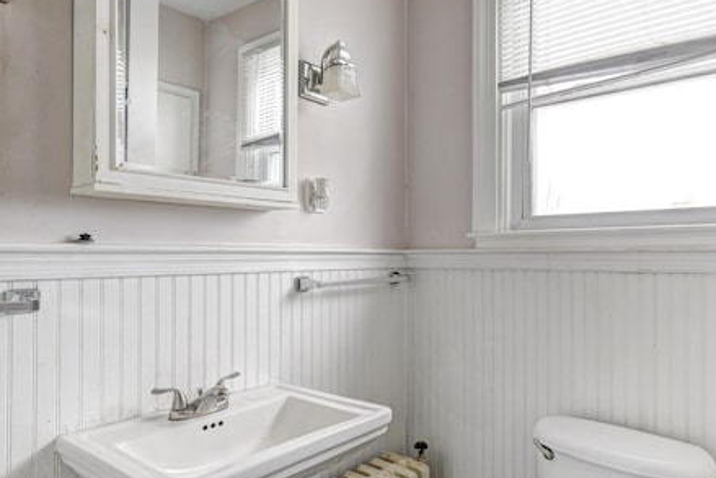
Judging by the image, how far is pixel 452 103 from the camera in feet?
5.92

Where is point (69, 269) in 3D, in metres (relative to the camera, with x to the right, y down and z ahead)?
(-0.61, 0.07, 1.11)

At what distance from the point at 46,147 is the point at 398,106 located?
3.97 ft

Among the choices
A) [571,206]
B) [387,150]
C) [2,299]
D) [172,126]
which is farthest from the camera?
[387,150]

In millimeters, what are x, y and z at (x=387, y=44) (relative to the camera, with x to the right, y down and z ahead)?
(126, -761, 1890)

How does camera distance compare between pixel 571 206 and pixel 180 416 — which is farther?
pixel 571 206

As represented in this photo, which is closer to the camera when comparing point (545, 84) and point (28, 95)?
point (28, 95)

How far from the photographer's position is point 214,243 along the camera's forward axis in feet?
4.47

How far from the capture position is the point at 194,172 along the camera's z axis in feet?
4.15

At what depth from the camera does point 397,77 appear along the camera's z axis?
6.32ft

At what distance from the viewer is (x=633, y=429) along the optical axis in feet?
4.12

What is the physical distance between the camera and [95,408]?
3.74 feet

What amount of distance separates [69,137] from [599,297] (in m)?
1.43

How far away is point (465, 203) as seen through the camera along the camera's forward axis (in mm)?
1746

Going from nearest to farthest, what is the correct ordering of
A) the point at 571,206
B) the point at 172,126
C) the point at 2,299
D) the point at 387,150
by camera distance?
the point at 2,299 → the point at 172,126 → the point at 571,206 → the point at 387,150

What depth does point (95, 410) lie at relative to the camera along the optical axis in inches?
44.8

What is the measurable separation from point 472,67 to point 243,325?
1202mm

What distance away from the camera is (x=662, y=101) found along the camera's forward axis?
1.34m

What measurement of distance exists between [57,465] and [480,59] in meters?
1.69

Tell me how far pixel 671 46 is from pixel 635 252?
606mm

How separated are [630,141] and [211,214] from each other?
1.27 m

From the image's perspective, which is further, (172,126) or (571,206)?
(571,206)

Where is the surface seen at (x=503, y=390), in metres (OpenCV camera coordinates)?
(0.51, 0.52, 1.59)
